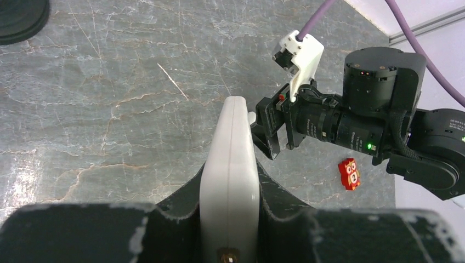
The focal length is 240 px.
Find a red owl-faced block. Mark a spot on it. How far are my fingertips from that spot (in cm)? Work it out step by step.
Where the fingertips would meet: at (232, 162), depth ≈ 14.9 cm
Red owl-faced block: at (349, 173), depth ≈ 56.2 cm
Ahead = object depth - fingertip depth = 56.2 - 14.9 = 41.3 cm
Right of the fingertips ≈ 27.2 cm
Down from the fingertips ≈ 8.1 cm
Distance = √(ahead² + right² + down²) = √(41.3² + 27.2² + 8.1²) = 50.1 cm
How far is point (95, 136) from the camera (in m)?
0.294
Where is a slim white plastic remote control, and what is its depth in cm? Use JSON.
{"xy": [232, 137], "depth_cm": 10.1}
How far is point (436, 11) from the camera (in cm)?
73.2
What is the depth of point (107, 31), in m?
0.314
